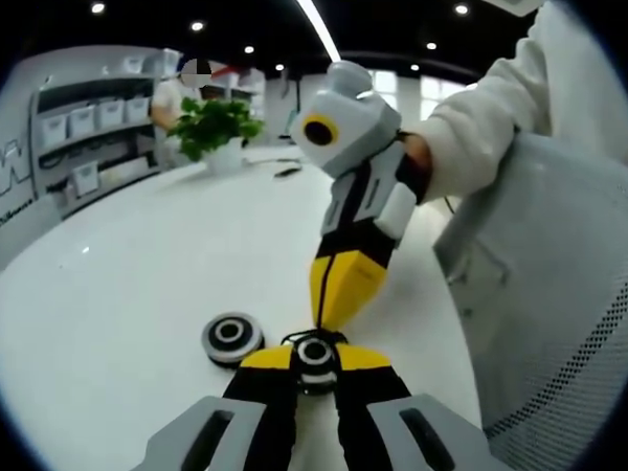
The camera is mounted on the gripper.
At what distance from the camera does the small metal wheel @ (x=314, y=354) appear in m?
About 0.121m.

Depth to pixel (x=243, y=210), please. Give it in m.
About 0.382m.

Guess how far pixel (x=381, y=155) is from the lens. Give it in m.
About 0.152m.

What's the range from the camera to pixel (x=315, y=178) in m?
About 0.589m.

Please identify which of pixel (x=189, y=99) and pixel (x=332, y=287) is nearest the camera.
Pixel (x=332, y=287).

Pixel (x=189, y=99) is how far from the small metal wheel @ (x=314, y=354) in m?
About 0.850m.

